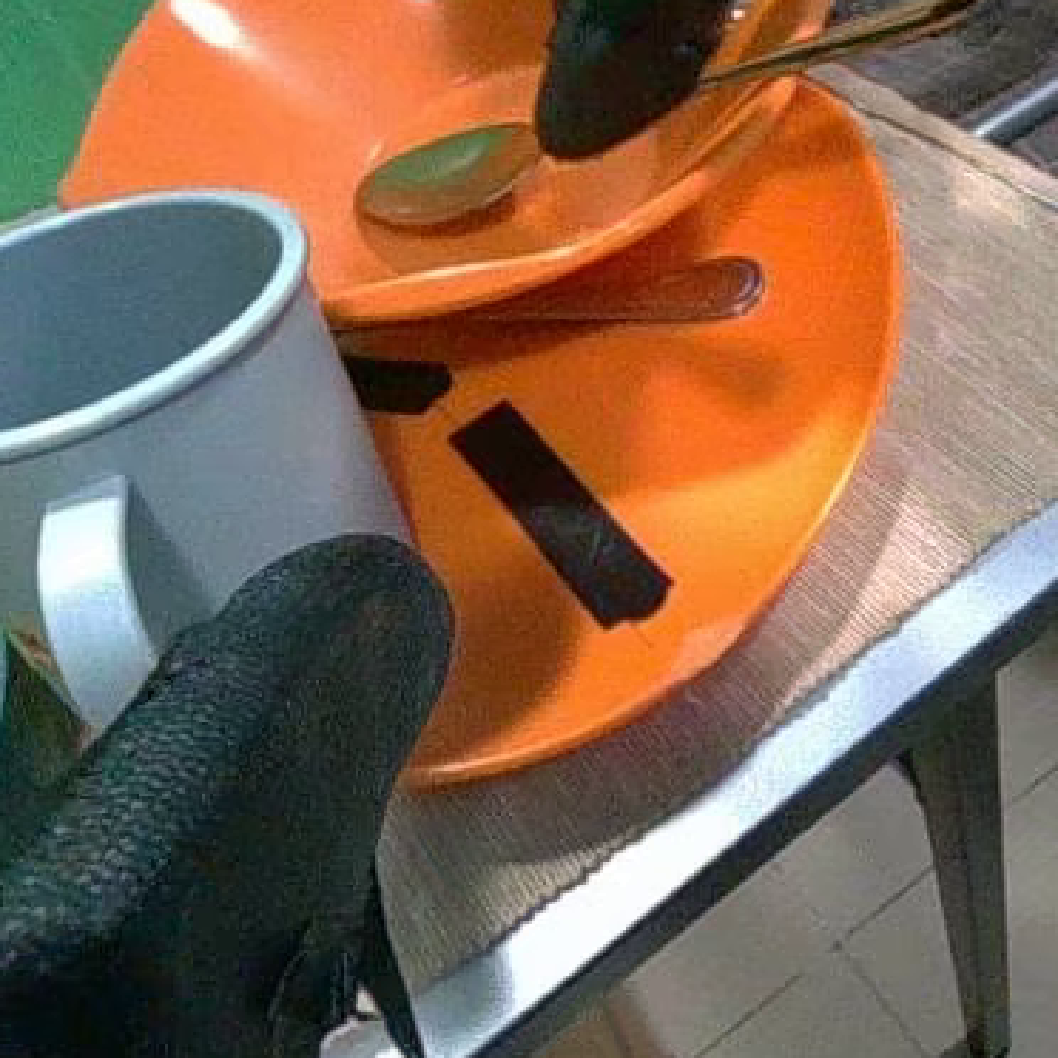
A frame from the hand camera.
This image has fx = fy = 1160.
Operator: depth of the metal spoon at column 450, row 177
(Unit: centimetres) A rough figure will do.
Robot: 32
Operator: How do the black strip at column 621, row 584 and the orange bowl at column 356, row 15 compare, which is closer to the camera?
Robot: black strip
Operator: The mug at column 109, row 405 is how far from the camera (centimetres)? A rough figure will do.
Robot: 17
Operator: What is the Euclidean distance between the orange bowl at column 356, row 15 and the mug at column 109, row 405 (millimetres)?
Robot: 212
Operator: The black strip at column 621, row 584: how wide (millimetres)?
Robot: 16
